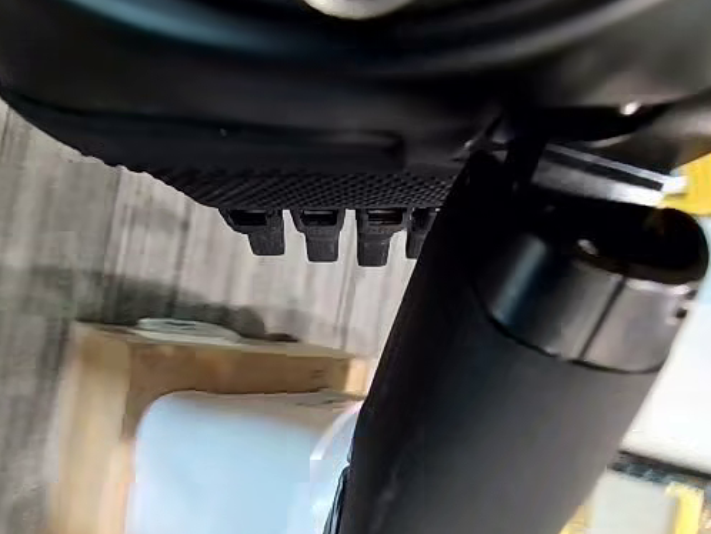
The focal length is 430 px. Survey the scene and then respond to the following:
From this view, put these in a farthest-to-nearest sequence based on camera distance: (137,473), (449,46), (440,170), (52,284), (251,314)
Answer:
(251,314)
(52,284)
(137,473)
(440,170)
(449,46)

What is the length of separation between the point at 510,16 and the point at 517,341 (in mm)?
39

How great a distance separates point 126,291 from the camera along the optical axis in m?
0.581

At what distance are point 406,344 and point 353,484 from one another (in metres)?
0.040

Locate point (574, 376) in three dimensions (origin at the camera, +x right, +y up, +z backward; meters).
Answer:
(0.031, -0.016, -0.061)

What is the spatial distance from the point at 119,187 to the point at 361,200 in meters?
0.571

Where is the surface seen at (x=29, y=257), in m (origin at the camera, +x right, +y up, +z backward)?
(-0.381, 0.010, -0.504)

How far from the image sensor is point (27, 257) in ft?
1.651

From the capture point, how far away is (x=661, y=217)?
0.211 ft

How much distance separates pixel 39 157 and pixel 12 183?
42mm

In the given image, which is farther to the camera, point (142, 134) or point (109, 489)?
point (109, 489)

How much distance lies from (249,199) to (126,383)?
432 mm

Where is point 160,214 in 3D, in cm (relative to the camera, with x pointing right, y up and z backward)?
(-27.4, 7.1, -61.2)

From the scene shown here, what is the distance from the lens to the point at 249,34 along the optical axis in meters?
0.048

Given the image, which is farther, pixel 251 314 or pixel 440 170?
pixel 251 314

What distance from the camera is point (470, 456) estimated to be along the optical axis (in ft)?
0.234

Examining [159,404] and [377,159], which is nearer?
[377,159]

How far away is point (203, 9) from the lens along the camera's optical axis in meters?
0.046

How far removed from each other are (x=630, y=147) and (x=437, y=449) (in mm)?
54

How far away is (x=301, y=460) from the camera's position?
0.904ft

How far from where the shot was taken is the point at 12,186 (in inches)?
19.39

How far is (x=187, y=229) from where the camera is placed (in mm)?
640

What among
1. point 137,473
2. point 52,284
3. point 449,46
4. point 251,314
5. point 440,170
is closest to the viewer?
point 449,46
